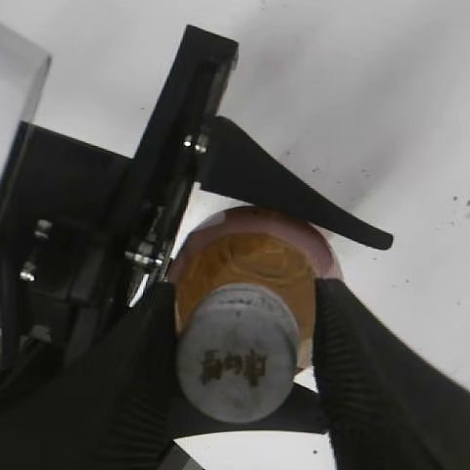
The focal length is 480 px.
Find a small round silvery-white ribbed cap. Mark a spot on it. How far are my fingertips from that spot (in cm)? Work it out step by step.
Where the fingertips would meet: at (247, 317), depth ≈ 12.1 cm
Small round silvery-white ribbed cap: at (240, 340), depth ≈ 10.7 cm
Ahead = object depth − fingertip depth = 10.7 − 12.1 = -1.4 cm
Right of the fingertips ≈ -0.1 cm
Down from the fingertips ≈ 0.2 cm
Total distance = √(ahead² + right² + down²) = √((-1.4)² + (-0.1)² + 0.2²) = 1.4 cm
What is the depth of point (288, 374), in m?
0.107
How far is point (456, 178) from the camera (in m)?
0.310
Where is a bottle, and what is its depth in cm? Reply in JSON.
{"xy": [244, 271], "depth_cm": 14.2}
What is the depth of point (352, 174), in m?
0.315
